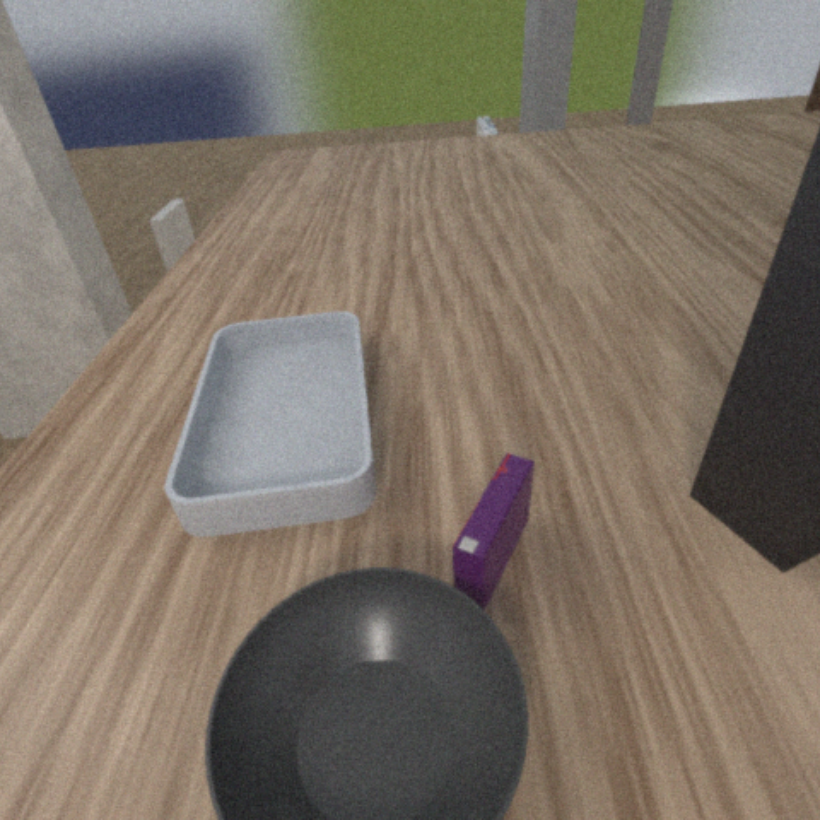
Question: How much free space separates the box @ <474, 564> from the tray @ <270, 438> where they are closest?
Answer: 6.3 centimetres

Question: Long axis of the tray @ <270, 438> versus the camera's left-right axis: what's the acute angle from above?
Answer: 83 degrees

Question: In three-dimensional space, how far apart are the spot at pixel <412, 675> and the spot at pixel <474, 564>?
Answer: 4.9 centimetres

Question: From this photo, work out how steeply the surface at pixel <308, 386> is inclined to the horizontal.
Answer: 0 degrees

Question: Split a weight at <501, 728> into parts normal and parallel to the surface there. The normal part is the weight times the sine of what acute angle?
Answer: 38 degrees

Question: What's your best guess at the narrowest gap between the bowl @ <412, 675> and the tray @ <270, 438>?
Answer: 5.5 centimetres

